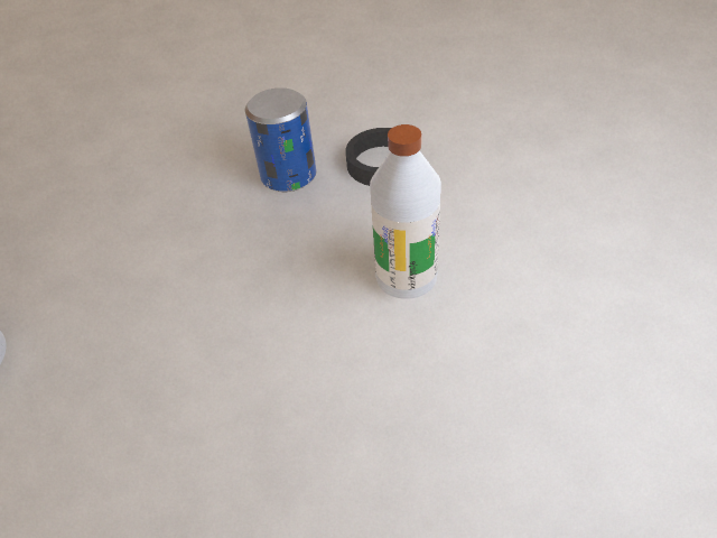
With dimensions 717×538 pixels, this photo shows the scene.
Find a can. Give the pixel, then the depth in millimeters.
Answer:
[281,139], 738 millimeters

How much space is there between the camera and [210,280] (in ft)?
2.312

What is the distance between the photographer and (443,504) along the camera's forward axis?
516 millimetres

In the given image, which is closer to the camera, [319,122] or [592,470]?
[592,470]

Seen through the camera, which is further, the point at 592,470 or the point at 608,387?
the point at 608,387

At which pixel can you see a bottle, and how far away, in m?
(406, 216), 0.581 m

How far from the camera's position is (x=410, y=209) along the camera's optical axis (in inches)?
22.60

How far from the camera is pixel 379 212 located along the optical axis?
0.593 metres

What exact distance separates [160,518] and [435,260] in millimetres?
351

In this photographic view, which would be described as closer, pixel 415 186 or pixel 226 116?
pixel 415 186

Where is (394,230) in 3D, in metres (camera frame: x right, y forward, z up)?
(0.035, 0.596, 0.037)

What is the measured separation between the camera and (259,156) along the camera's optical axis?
2.524 feet

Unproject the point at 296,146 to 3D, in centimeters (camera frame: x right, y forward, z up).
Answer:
(-7.5, 75.2, 14.8)

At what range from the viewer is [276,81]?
0.988 meters

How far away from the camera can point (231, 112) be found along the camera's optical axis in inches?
36.81

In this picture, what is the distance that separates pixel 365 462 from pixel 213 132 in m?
0.554

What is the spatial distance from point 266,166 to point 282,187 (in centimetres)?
3.5

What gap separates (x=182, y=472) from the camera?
55.0 cm

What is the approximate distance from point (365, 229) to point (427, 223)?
16.0 cm
